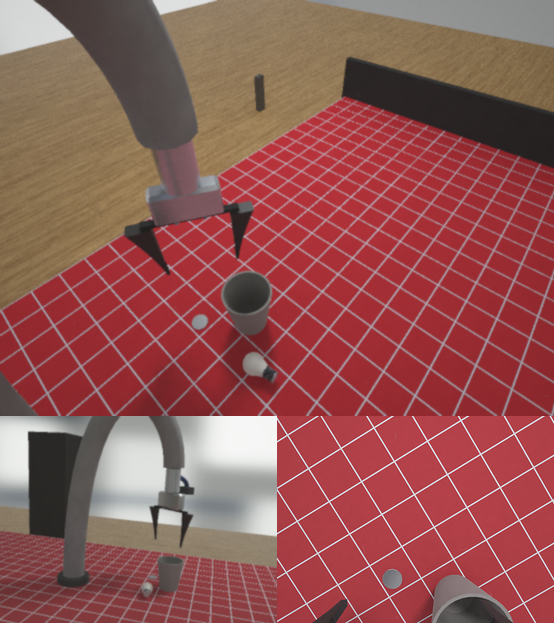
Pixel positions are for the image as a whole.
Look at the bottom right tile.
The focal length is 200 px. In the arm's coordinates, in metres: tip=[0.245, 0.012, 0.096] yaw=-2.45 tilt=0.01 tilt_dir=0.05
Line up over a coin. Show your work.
Coin: pixel (392, 578)
Going straight down, the gripper lands at: (414, 561)
Error right in the picture ≈ -0.028 m
Error up in the picture ≈ -0.021 m
Picture right, in the arm's axes = (cos(yaw), sin(yaw)) = (cos(-2.45), sin(-2.45)) = (-0.770, -0.638)
Picture up, in the arm's axes = (-sin(yaw), cos(yaw)) = (0.638, -0.770)
Move = error right × picture right + error up × picture up = -0.028 × (-0.770, -0.638) + (-0.021) × (0.638, -0.770) = (0.008, 0.034) m
New position = tip + move = (0.245, 0.012) + (0.008, 0.034) = (0.253, 0.046) m
Distance to move = √(0.008² + 0.034²) = 0.035 m
Lined up already (within 0.02 m)? 0.035 ≥ 0.02, so no
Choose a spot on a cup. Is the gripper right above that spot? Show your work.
Cup: pixel (463, 606)
Going straight down, the gripper lands at: (414, 561)
Error right in the picture ≈ 0.062 m
Error up in the picture ≈ -0.055 m
Picture right, in the arm's axes = (cos(yaw), sin(yaw)) = (cos(-2.45), sin(-2.45)) = (-0.770, -0.638)
Picture up, in the arm's axes = (-sin(yaw), cos(yaw)) = (0.638, -0.770)
Move = error right × picture right + error up × picture up = 0.062 × (-0.770, -0.638) + (-0.055) × (0.638, -0.770) = (-0.083, 0.003) m
New position = tip + move = (0.245, 0.012) + (-0.083, 0.003) = (0.162, 0.015) m
Distance to move = √((-0.083)² + 0.003²) = 0.083 m
Lined up (within 0.02 m)? 0.083 ≥ 0.02, so no
